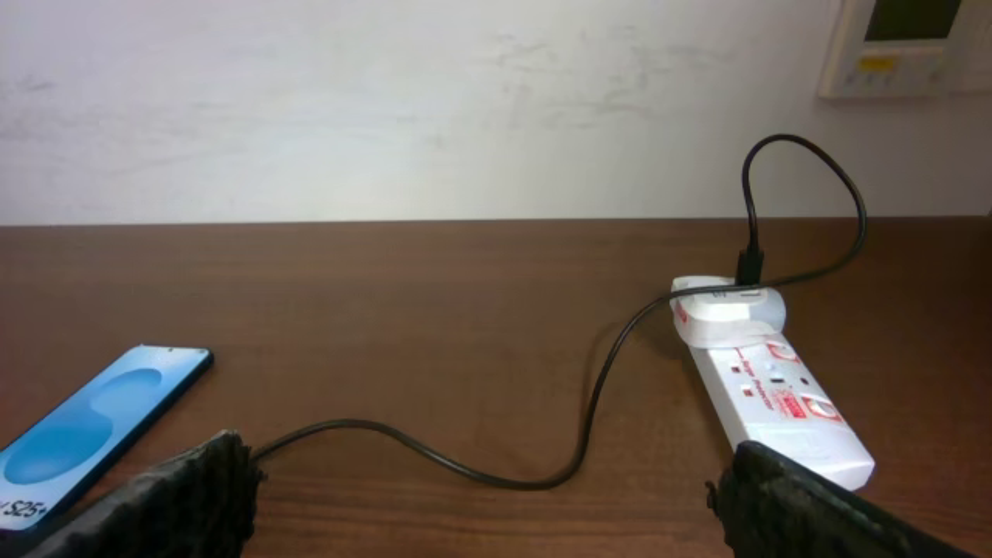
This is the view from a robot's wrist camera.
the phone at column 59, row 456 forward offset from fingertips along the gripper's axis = 15.8 centimetres
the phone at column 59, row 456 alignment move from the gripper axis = 26.6 centimetres to the left, then 15.5 centimetres down
